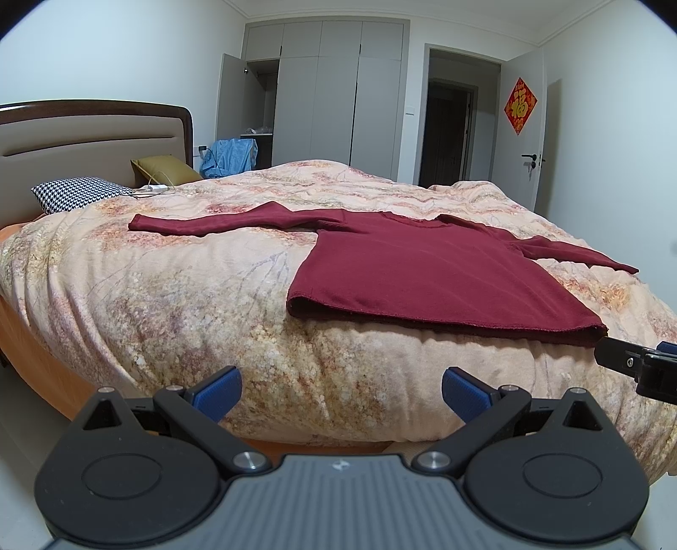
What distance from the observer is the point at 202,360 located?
295mm

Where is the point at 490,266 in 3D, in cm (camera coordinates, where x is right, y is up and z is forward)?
(23.3, 4.3, 46.0)

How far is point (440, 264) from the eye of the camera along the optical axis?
43.0 cm

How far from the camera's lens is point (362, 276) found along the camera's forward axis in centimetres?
37.4

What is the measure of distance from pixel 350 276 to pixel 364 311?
3.19 inches

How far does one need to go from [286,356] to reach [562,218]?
274.5 centimetres

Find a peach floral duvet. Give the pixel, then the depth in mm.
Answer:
(169, 288), 349 mm

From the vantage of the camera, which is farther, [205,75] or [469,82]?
[469,82]

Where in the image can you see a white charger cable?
[155,188]

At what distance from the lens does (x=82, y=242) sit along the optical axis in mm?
421

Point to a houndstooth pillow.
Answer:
(78, 193)

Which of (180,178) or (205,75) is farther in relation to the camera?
(205,75)

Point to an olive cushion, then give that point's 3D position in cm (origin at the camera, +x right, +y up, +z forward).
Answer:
[163,167], at (-103.8, 72.6, 150.4)

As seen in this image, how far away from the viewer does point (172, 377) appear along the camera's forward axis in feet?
0.97

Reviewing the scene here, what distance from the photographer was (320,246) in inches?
17.82

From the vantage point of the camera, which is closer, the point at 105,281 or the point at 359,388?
the point at 359,388

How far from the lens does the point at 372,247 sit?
1.584 feet

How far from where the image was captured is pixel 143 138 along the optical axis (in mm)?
1463

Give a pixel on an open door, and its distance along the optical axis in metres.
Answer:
[538,140], 1.917 metres

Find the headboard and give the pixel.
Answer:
(85, 140)

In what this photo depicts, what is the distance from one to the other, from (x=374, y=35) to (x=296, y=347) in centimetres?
334.0

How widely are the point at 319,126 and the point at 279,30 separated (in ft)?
4.17

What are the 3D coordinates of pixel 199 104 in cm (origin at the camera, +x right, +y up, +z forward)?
(-127.1, 167.5, 221.3)
